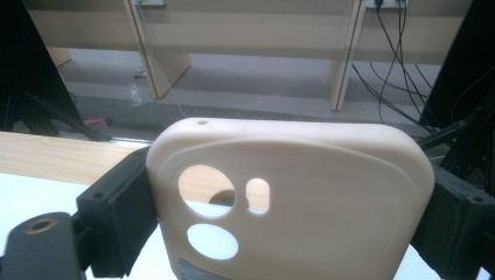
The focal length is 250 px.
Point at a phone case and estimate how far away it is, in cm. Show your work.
Position in the image: (292, 193)
Endpoints: (154, 198), (429, 198)
Size in the image = 429 - 154 = 275 px
True size: about 8.1 cm
Depth = focal length * true size / size in the image = 250 * 8.1 / 275 = 7.4 cm
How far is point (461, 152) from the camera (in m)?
1.013
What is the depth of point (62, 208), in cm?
29.2
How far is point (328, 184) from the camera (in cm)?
6.9
